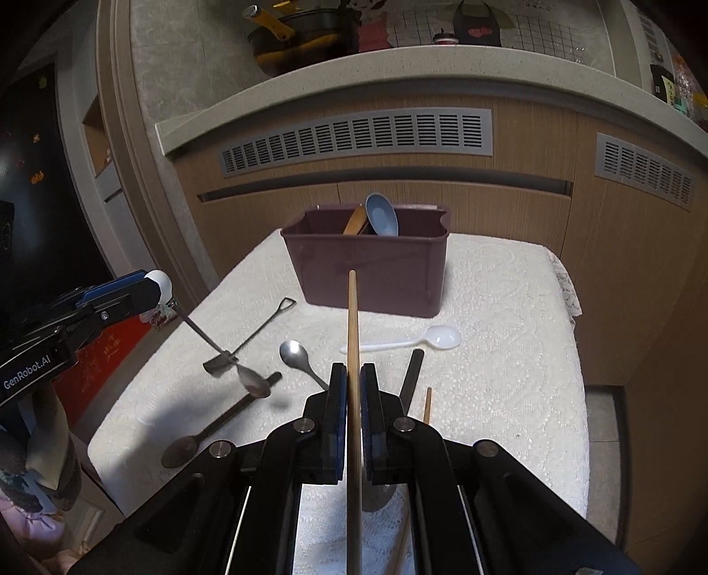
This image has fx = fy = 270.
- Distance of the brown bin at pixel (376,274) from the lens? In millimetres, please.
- About 291 mm.
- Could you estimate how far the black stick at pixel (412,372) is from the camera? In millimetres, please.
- That's 253 mm.
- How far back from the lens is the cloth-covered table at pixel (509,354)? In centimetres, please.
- Maybe 24.6 cm.
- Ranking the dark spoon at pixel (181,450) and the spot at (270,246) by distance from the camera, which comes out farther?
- It's the spot at (270,246).
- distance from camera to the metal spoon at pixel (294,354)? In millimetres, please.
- About 289 mm.
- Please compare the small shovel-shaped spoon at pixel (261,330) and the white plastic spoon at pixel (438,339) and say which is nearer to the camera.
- the white plastic spoon
